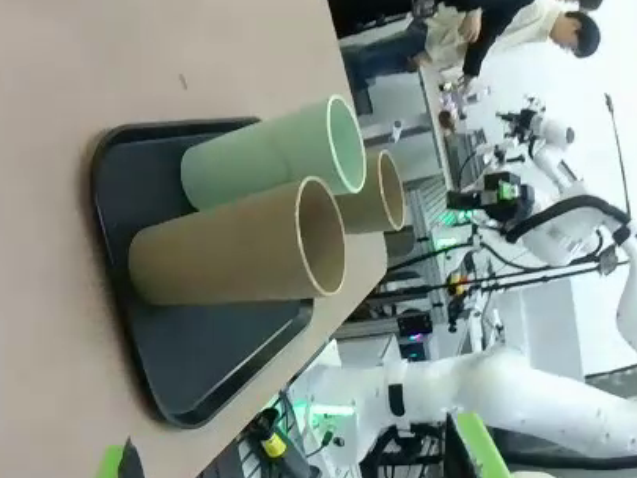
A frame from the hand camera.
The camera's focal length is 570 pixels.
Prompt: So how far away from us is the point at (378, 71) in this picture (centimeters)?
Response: Relative to the camera, the point at (378, 71) sits at a depth of 236.6 cm.

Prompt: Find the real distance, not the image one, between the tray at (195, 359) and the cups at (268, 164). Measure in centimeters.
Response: The direct distance between the tray at (195, 359) and the cups at (268, 164) works out to 18.1 cm.

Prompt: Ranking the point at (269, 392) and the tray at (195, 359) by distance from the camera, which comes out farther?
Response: From the camera's viewpoint, the farther of the point at (269, 392) and the tray at (195, 359) is the point at (269, 392).

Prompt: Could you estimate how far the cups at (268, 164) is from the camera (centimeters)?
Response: The distance between the camera and the cups at (268, 164) comes out to 47.1 cm.

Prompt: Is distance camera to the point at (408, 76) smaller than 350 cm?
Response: yes

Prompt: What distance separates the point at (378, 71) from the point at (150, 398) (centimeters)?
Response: The direct distance between the point at (378, 71) and the point at (150, 398) works out to 214.8 cm.

